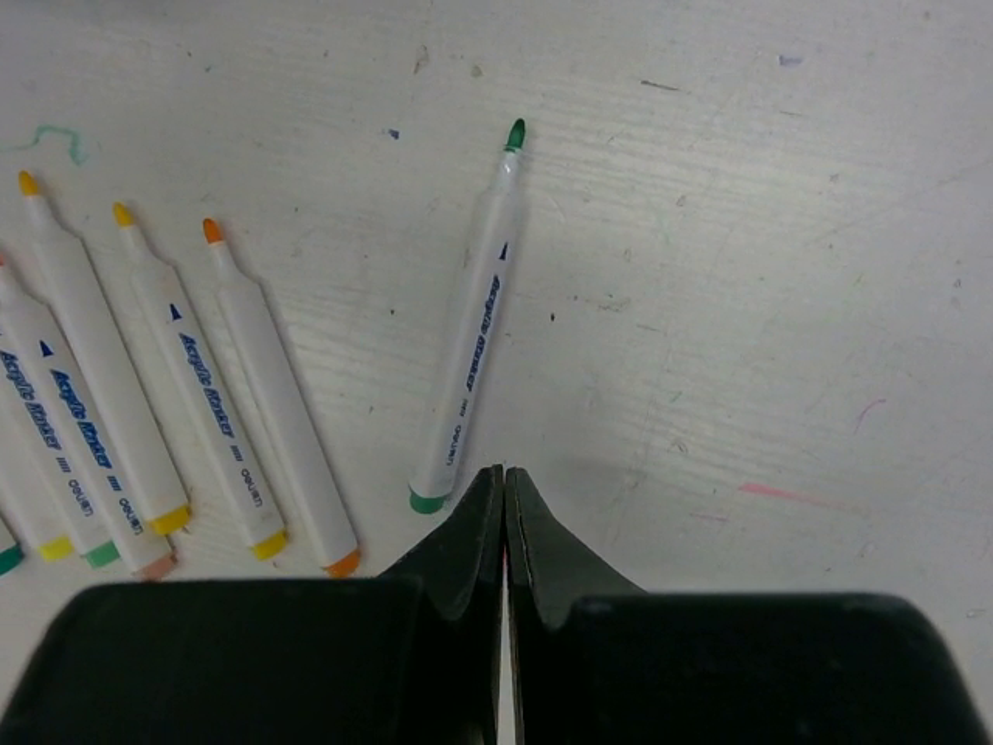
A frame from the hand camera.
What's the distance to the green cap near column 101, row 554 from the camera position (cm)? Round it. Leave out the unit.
19
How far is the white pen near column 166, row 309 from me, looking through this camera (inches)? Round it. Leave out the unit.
7
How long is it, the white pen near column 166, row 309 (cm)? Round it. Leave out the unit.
11
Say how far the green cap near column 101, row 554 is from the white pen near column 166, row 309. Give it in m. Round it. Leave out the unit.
0.08
